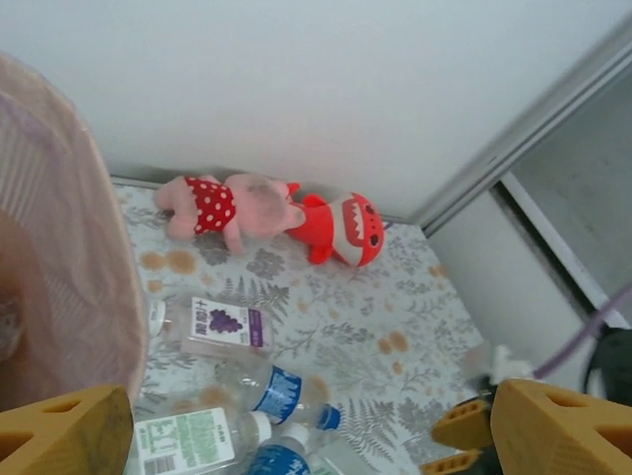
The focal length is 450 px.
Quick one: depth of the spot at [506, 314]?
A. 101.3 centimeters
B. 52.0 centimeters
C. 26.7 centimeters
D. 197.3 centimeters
A
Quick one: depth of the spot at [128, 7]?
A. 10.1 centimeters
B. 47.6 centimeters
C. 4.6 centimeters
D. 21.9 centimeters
B
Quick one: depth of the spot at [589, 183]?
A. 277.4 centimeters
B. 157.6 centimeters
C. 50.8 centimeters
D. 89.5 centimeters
D
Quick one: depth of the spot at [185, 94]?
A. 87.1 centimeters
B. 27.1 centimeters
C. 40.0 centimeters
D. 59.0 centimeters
D
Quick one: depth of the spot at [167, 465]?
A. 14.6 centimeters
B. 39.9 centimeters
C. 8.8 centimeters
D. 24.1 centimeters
B
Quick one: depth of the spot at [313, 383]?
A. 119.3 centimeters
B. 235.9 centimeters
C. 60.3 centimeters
C
